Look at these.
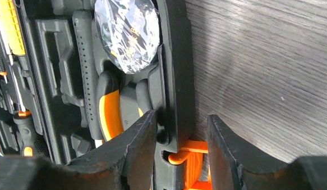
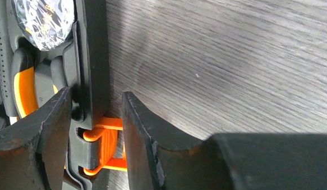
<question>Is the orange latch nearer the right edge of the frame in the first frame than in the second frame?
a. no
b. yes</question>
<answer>b.</answer>
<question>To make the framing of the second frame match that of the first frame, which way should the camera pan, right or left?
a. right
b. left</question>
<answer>b.</answer>
